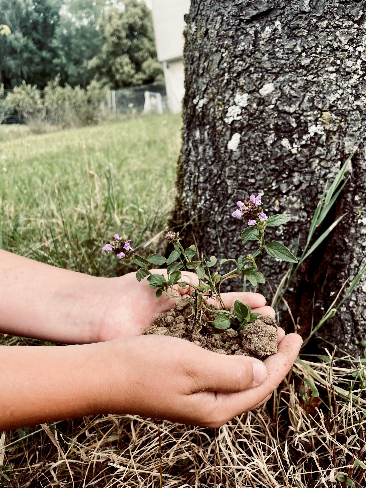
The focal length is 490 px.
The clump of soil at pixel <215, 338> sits 0.406 meters from the camera.
